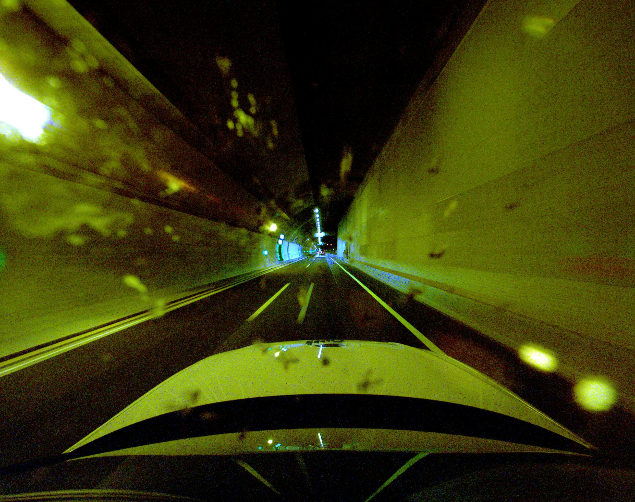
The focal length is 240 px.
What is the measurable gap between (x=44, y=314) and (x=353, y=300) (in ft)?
22.7

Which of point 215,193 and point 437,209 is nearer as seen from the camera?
point 437,209

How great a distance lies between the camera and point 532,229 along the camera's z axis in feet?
13.8

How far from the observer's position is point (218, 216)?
1218cm

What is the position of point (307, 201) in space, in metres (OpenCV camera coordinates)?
(-1.58, -5.09, 25.48)

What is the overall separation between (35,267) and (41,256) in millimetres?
250

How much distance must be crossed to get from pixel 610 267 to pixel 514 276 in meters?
1.59

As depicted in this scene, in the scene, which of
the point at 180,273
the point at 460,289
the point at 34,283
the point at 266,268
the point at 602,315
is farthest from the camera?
the point at 266,268

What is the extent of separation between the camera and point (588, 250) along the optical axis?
332cm

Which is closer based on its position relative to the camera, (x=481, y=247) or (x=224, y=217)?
(x=481, y=247)

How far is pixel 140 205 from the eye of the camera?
23.5 ft

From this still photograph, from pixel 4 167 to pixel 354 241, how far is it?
87.1 ft

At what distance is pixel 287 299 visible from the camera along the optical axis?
25.0 ft

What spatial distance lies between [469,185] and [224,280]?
37.1 ft

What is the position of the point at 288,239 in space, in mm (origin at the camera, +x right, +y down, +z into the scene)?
(-5543, -1726, 39878)

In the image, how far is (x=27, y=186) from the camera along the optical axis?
4476mm

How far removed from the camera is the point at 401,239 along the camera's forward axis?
1136cm

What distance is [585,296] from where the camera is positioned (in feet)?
11.0

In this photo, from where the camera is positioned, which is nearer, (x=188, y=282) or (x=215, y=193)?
(x=188, y=282)

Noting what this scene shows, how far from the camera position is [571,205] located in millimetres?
3554

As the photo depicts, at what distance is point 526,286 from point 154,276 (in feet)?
32.4

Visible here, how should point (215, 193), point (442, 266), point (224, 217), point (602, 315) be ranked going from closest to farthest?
1. point (602, 315)
2. point (442, 266)
3. point (215, 193)
4. point (224, 217)

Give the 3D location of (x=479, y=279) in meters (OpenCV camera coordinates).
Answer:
(3.75, 0.69, 5.66)
